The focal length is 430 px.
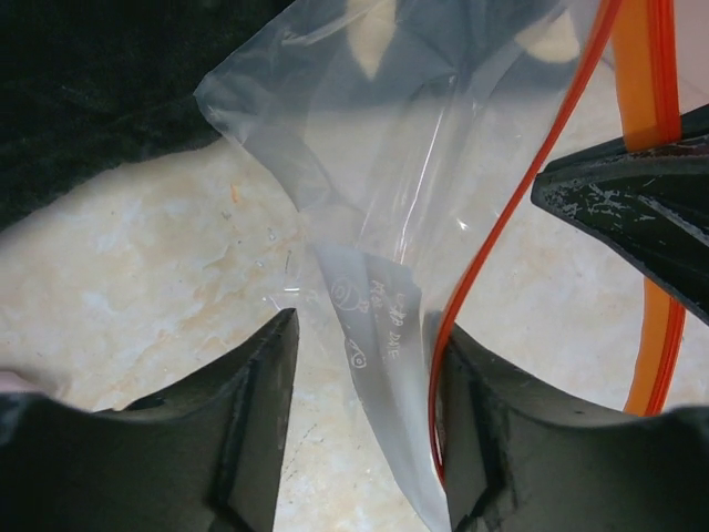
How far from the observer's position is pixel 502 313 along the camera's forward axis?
0.371m

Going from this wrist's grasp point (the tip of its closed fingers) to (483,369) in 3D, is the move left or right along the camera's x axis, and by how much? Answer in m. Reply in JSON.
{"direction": "right", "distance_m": 0.026}

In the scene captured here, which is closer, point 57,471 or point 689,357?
point 57,471

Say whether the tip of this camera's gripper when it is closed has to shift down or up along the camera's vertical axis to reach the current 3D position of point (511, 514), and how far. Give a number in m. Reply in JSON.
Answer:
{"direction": "down", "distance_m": 0.025}

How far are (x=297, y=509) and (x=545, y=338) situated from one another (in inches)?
9.63

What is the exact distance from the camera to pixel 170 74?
24.8 centimetres

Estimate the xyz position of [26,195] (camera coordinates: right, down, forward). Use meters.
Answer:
(-0.203, -0.043, 0.260)

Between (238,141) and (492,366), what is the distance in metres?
0.302

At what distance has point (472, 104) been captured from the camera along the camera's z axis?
0.386 metres

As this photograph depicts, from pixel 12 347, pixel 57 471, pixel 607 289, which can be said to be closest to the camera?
pixel 57 471

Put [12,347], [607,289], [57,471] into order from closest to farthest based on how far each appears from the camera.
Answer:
[57,471], [12,347], [607,289]

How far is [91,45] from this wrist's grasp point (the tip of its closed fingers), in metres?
0.198

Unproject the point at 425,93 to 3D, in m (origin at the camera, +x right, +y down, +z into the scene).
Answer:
(0.054, -0.142, 0.355)

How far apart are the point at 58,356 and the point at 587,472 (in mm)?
347

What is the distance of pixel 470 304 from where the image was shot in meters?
0.367

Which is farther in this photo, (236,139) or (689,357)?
(689,357)

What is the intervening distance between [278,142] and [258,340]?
259 mm

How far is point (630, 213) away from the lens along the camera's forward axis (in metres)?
0.121

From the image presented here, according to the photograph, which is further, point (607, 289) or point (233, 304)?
point (607, 289)

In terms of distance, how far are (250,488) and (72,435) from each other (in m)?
0.063

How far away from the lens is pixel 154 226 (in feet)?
1.074

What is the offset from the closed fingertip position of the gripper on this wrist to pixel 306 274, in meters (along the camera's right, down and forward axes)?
(-0.044, -0.013, 0.195)

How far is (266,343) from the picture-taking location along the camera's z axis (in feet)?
0.372

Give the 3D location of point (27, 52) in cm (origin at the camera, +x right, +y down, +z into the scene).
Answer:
(-15.6, -10.0, 20.1)

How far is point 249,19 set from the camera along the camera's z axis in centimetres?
24.3

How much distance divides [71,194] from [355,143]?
0.220 m

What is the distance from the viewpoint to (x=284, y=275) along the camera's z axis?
0.341 meters
